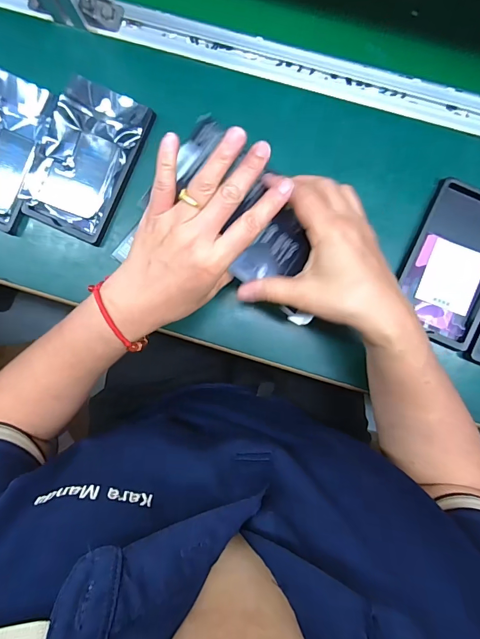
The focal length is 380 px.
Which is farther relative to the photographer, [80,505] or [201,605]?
[80,505]

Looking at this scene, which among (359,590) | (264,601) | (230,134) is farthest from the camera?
(230,134)

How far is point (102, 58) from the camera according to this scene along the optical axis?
0.427 metres

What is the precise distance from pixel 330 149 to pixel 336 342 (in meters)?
0.209

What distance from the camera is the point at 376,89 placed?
420 mm

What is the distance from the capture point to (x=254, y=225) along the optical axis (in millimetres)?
280

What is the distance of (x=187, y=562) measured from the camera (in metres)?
0.190

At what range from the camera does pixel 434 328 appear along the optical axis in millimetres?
417

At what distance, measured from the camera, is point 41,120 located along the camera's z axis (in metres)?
0.399

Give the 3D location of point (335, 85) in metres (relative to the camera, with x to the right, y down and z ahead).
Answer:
(0.103, -0.260, 0.420)

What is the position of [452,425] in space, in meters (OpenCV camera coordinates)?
(0.177, 0.088, 0.333)

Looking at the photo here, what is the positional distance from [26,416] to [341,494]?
0.855 feet

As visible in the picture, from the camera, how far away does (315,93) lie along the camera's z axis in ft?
1.382

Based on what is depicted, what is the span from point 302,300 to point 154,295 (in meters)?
0.118

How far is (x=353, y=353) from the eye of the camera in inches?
15.38

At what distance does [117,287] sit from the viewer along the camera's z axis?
28.8cm

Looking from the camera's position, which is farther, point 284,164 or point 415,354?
point 284,164

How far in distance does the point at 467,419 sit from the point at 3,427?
0.398 metres

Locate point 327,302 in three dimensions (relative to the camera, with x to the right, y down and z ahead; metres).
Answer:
(0.067, -0.014, 0.301)

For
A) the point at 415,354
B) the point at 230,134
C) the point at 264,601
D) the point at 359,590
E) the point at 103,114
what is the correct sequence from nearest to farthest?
the point at 359,590 → the point at 264,601 → the point at 230,134 → the point at 415,354 → the point at 103,114

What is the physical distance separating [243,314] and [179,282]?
143mm

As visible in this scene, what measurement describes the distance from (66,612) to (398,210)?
16.65 inches

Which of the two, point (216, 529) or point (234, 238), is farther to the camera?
point (234, 238)
